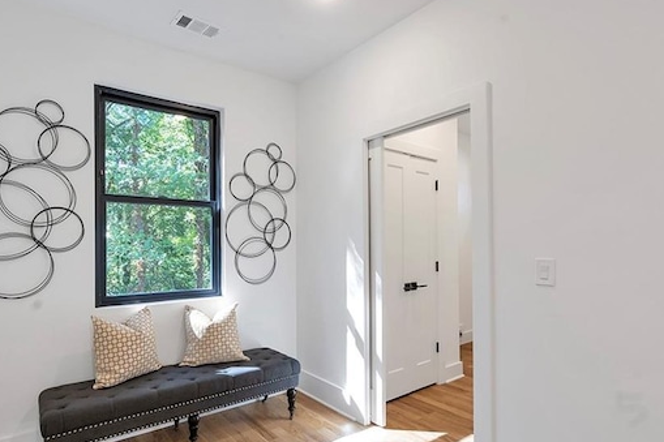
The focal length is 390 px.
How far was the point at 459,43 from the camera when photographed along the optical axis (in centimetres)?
233

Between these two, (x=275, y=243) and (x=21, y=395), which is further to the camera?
(x=275, y=243)

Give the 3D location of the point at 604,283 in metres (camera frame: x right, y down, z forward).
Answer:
(1.17, 0.27, 1.73)

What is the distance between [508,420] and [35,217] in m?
2.94

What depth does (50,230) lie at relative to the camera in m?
2.37

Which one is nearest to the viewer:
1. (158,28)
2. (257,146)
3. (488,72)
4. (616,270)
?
(616,270)

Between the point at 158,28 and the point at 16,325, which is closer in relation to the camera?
the point at 16,325

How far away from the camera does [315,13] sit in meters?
2.56

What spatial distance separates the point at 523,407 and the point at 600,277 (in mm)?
753

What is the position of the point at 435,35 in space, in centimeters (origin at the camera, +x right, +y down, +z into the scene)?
(62, -112, 246)

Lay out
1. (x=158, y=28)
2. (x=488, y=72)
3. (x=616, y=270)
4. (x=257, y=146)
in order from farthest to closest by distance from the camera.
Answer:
1. (x=257, y=146)
2. (x=158, y=28)
3. (x=488, y=72)
4. (x=616, y=270)

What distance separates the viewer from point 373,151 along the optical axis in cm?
291

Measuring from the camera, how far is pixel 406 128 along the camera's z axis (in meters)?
2.64

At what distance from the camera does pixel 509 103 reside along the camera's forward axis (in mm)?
2078

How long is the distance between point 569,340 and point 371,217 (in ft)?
4.86

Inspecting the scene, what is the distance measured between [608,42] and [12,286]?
3.30 m

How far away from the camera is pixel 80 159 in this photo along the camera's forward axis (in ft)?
8.26

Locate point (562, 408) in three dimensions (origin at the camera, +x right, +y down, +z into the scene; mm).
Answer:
(1071, 878, 1828)

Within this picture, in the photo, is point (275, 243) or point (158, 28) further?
point (275, 243)

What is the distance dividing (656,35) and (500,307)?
1.32 meters

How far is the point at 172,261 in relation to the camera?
2945 millimetres

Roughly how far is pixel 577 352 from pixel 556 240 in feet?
1.69

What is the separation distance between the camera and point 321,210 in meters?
3.30
